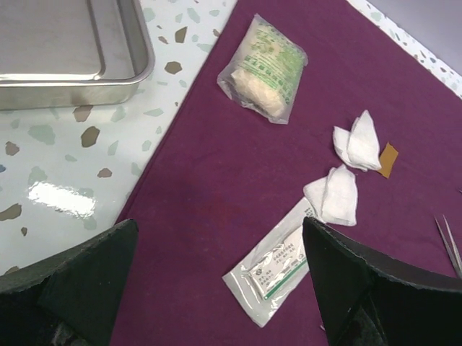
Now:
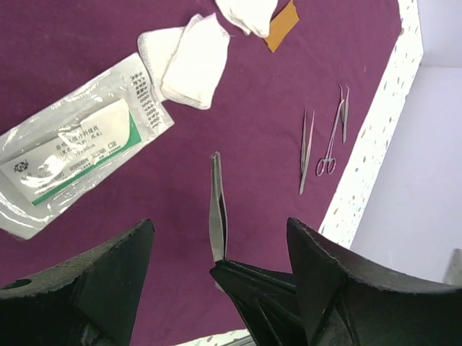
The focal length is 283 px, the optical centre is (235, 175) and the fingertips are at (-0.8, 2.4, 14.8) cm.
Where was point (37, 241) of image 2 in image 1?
[266, 330]
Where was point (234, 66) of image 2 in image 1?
[363, 193]
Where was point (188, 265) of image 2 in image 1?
out of view
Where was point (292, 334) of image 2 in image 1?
out of view
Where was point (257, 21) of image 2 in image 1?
[370, 161]
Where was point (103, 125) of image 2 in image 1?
[295, 243]
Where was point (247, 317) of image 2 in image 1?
out of view
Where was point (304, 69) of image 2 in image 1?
[418, 185]
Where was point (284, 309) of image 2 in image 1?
out of view
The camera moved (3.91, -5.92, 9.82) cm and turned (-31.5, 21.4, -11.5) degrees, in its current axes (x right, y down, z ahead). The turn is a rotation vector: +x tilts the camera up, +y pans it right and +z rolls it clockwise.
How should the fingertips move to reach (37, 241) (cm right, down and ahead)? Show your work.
In image 1: (266, 330)
Lens distortion: small
Without the rotation = (266, 330) rotated by (31.5, -21.4, 11.5) degrees = (145, 155)
Shift in x = 145 - 37 = 108 px
Pixels from centre = 145 - 235 = -90 px
Depth = (focal length · move right - pixels from centre · move ahead) / shift = (283 · 3.91 - (-90) · 9.82) / 108 = (1106.53 - (-883.8)) / 108 = 1990.33 / 108 = 18.4 cm
Right of the camera ≈ -13.1 cm
Down from the camera ≈ 4.4 cm
Offset = (right, down, depth) - fingertips = (-13.1, 4.4, 18.4) - (-0.8, 2.4, 14.8) = (-12.3, 2.0, 3.6) cm
Between the fingers? no
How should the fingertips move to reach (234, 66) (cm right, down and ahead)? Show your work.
In image 1: (363, 193)
Lens distortion: small
Without the rotation = (363, 193) rotated by (31.5, -21.4, 11.5) degrees = (265, 47)
Shift in x = 265 - 234 = 31 px
Pixels from centre = 265 - 235 = 30 px
Depth = (focal length · move right - pixels from centre · move ahead) / shift = (283 · 3.91 - 30 · 9.82) / 31 = (1106.53 - 294.6) / 31 = 811.93 / 31 = 26.2 cm
Right of the camera = (x - centre x) · depth / focal length = (234 - 235) · 26.2 / 283 = -0.1 cm
Down from the camera = (y - centre y) · depth / focal length = (66 - 175) · 26.2 / 283 = -10.1 cm
Offset = (right, down, depth) - fingertips = (-0.1, -10.1, 26.2) - (-0.8, 2.4, 14.8) = (0.7, -12.5, 11.4) cm
Between the fingers? no
